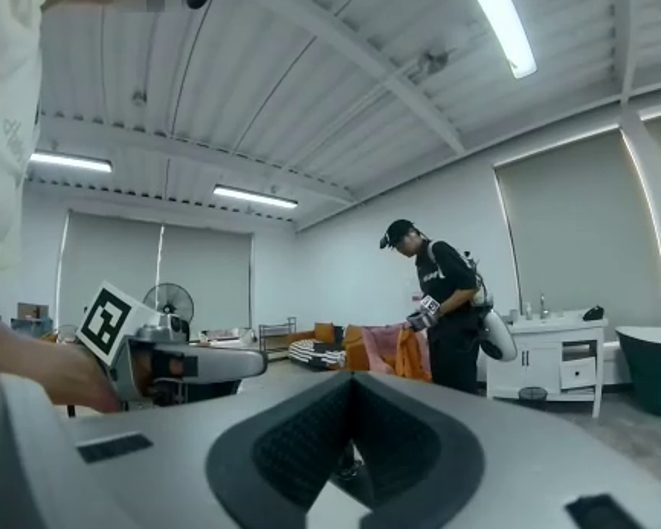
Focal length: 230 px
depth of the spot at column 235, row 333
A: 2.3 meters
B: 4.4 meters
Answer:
B
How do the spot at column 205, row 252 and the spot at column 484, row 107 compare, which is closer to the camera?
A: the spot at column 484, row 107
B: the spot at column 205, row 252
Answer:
A
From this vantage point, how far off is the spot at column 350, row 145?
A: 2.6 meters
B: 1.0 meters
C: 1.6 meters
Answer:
A
